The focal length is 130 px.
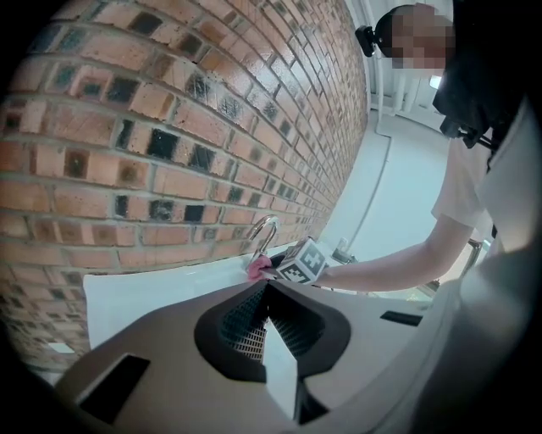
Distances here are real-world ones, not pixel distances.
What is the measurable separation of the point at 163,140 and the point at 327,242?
5.734ft

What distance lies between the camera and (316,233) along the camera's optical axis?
1359 millimetres

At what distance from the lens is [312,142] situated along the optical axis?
0.49 meters

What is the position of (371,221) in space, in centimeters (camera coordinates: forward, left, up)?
(126.7, -122.4, -8.5)

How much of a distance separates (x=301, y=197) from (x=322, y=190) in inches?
12.15

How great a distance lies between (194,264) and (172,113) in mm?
373

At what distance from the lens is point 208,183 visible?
267 millimetres

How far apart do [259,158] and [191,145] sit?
0.595 ft

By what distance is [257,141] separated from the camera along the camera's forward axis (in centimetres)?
30.5

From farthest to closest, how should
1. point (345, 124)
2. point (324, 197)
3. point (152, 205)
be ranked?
point (324, 197), point (345, 124), point (152, 205)

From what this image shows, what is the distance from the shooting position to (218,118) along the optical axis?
0.21 m

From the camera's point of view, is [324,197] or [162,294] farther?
[324,197]

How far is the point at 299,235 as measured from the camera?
928 mm

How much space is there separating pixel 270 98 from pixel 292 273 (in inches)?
16.56

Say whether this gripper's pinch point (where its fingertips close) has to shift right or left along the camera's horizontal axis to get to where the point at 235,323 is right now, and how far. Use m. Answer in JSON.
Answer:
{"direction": "left", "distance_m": 0.026}

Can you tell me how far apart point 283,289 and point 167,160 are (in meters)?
0.26

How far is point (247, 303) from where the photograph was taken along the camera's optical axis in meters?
0.07

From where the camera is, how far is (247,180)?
34.5cm

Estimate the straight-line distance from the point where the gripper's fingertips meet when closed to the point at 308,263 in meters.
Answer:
0.15

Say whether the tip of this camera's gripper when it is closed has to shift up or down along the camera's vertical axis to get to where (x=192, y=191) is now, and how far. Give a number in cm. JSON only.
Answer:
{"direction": "up", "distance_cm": 10.3}

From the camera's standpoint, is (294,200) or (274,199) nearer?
(274,199)

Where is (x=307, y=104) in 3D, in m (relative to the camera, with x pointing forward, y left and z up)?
(0.358, -0.142, 0.387)

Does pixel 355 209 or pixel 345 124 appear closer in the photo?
pixel 345 124

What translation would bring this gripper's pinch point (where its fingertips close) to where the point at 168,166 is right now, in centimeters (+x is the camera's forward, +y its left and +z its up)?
(8.1, 18.7, 14.0)

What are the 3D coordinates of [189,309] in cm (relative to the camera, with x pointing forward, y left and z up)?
(5.3, 4.2, -5.2)

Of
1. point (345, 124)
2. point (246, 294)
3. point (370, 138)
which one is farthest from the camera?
point (370, 138)

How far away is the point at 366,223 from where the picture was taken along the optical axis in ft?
4.26
